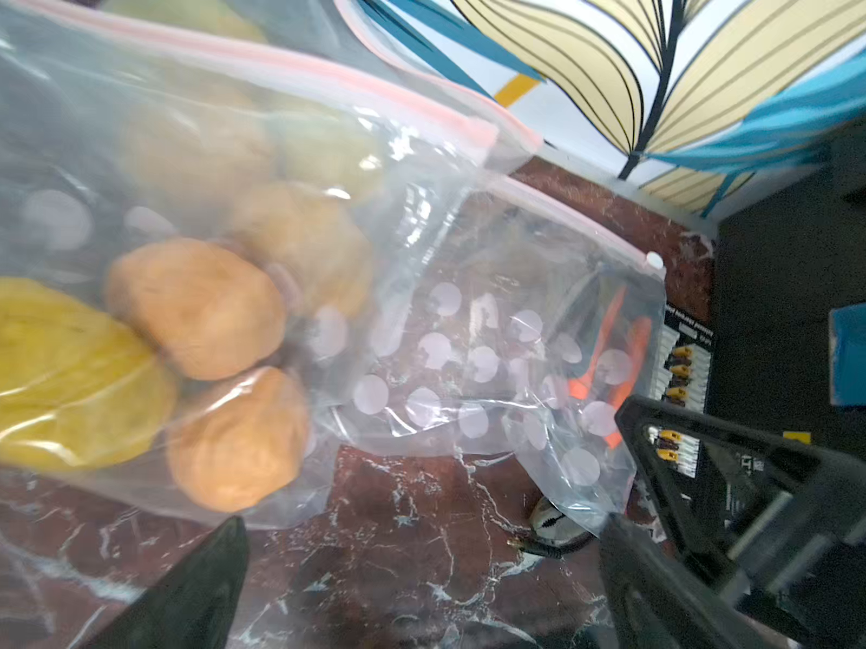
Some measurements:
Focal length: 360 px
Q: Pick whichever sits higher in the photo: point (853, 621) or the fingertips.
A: The fingertips are higher in the photo.
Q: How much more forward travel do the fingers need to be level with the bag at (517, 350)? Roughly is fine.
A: Projected onto the approach axis, the distance from the fingertips to the bag at (517, 350) comes to 187 millimetres.
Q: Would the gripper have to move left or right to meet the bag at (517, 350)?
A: To bring the tool in line with the bag at (517, 350), nudge it right.
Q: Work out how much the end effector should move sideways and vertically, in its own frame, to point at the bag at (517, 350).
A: To center the bag at (517, 350) on the tool axis, the gripper moves 75 millimetres right and 61 millimetres down.
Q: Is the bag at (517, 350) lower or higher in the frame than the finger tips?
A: The bag at (517, 350) is higher in the frame.
